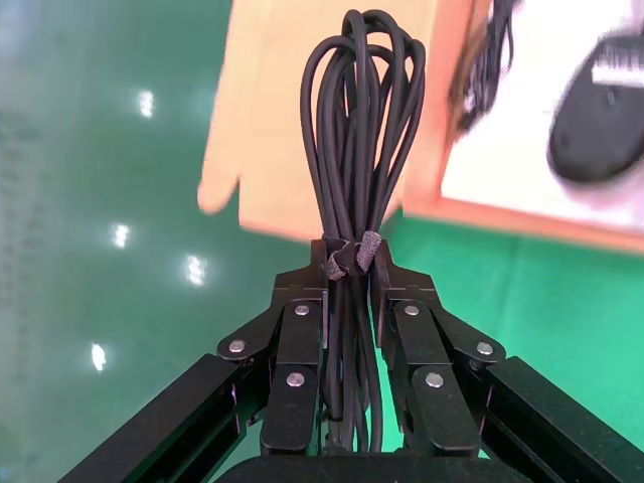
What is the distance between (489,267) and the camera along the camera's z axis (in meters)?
0.349

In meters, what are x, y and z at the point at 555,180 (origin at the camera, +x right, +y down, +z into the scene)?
(0.173, -0.045, 0.321)

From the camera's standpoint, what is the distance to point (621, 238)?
0.290m

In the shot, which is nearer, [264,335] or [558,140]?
[264,335]

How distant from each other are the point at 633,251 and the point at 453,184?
0.136m

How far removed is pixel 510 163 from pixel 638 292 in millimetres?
126

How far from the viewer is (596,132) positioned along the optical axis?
0.305 m

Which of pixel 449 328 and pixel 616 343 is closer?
pixel 449 328

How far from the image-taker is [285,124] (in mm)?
429

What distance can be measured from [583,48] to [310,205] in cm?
24.8

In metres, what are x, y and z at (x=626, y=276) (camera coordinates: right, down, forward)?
(0.210, 0.024, 0.298)

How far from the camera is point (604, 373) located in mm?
303

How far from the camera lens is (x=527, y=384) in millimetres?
96

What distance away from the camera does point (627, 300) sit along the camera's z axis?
297 mm

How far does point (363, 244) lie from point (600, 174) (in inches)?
9.52

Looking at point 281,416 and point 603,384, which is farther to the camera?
point 603,384

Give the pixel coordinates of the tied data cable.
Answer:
(364,121)

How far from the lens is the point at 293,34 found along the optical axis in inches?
17.07
